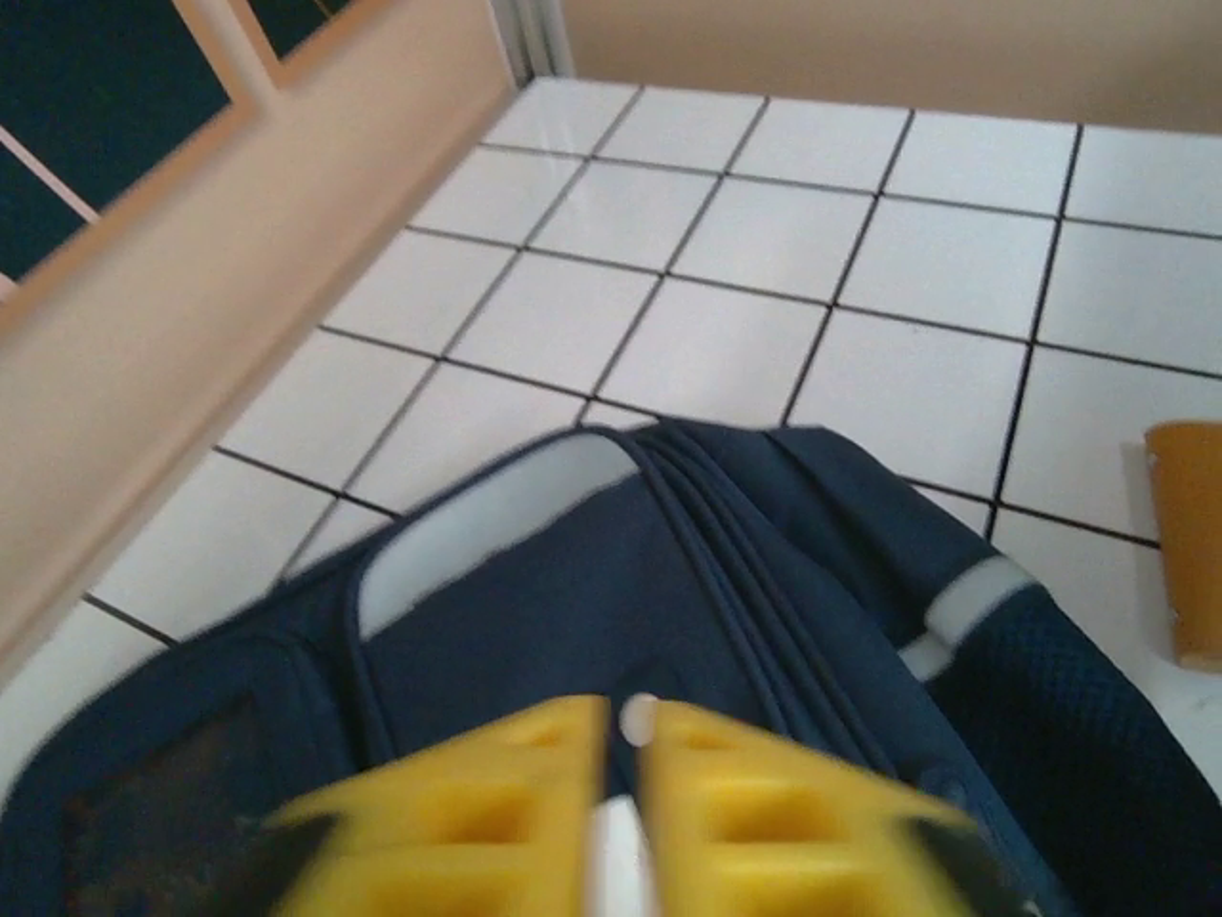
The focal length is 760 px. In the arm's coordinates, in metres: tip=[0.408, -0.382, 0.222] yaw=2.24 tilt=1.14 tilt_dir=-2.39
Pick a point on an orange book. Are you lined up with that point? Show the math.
Orange book: at (1188, 545)
Where the gripper would land if lowered straight down: below the image
Offset right in the image ≈ 0.191 m
Offset up in the image ≈ 0.124 m
Image right, in the arm's axes = (cos(yaw), sin(yaw)) = (cos(2.24), sin(2.24)) = (-0.620, 0.784)
Image up, in the arm's axes = (-sin(yaw), cos(yaw)) = (-0.784, -0.620)
Move = offset right × image right + offset up × image up = 0.191 × (-0.620, 0.784) + 0.124 × (-0.784, -0.620) = (-0.216, 0.073) m
Goal = tip + move = (0.408, -0.382) + (-0.216, 0.073) = (0.192, -0.309) m
Length of the move = √((-0.216)² + 0.073²) = 0.228 m
Lined up (within 0.02 m)? 0.228 ≥ 0.02, so no
